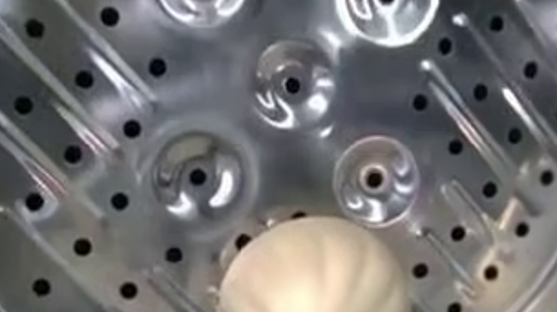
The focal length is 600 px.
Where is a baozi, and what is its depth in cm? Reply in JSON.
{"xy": [311, 309], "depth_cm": 22.6}
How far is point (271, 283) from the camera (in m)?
0.23
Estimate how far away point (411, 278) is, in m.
0.25
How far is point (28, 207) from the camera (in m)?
0.22
